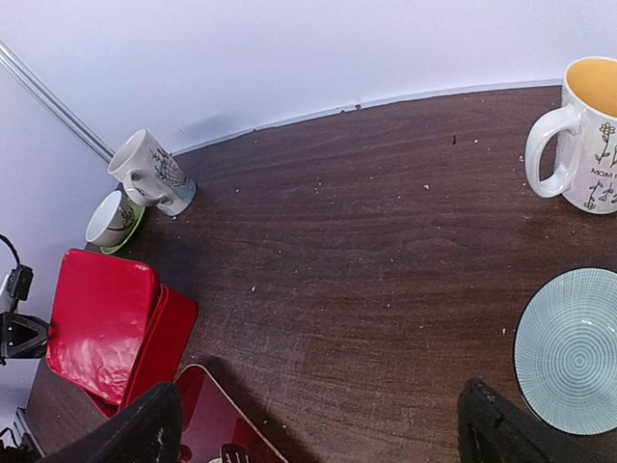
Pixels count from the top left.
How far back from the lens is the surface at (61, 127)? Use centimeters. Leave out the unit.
66
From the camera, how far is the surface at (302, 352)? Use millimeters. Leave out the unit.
299
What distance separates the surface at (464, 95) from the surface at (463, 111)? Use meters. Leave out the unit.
0.04
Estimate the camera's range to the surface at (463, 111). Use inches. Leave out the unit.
15
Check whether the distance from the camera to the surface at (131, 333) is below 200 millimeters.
no
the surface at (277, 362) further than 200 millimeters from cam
yes
